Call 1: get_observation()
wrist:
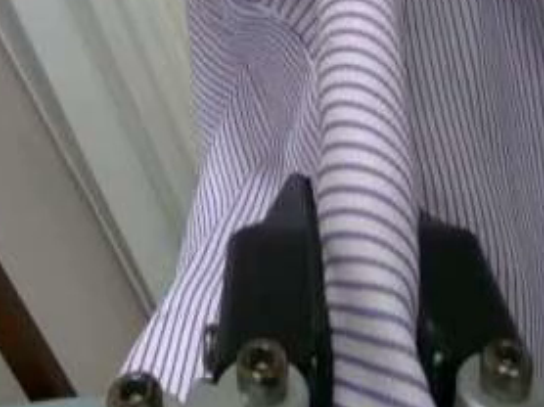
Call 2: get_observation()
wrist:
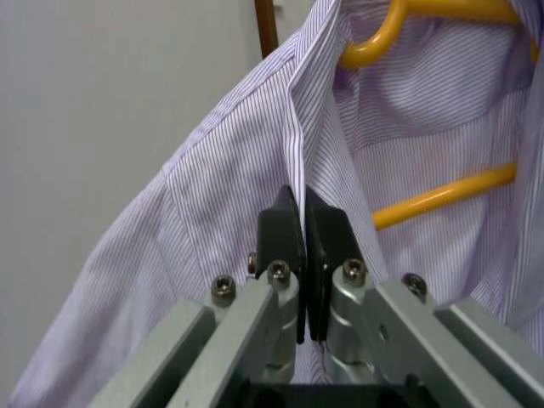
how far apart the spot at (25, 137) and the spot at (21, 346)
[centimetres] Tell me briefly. They're about 26.4 cm apart.
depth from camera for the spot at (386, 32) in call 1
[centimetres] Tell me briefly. The camera is 13.6 cm from the spot at (386, 32) in call 1.
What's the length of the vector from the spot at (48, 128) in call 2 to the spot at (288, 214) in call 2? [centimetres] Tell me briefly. ~54.0 cm
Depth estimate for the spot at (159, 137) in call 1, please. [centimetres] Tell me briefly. It's 116.3 cm away.
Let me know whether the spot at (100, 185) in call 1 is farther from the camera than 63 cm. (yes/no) yes
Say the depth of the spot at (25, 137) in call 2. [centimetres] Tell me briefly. I'd say 45.3 cm.
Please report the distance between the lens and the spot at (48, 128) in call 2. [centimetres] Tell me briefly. 47.5 cm or so.
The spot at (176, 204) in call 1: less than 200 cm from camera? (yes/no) yes
